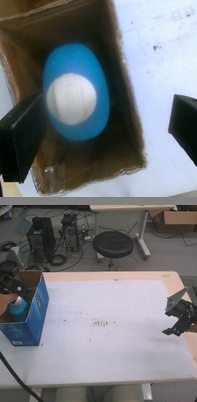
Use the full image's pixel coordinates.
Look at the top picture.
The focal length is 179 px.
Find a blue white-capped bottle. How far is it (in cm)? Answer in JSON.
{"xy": [76, 92], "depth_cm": 11.2}
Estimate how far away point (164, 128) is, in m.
0.306
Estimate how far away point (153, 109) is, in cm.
30.5
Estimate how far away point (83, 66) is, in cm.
14.0
